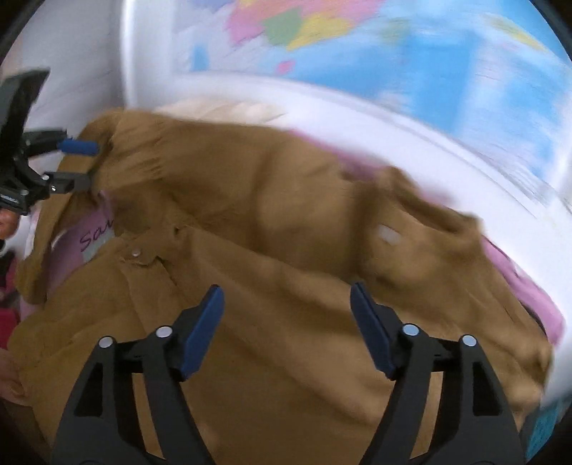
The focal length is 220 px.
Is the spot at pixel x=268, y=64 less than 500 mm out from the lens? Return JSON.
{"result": true}

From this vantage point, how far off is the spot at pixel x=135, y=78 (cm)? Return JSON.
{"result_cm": 68.1}

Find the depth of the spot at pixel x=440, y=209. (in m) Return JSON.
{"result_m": 0.197}

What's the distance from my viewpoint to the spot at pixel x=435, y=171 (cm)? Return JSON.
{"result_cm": 21.0}

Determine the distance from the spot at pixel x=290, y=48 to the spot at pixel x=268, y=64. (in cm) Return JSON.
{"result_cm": 5.4}

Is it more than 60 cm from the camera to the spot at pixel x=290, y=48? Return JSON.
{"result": false}

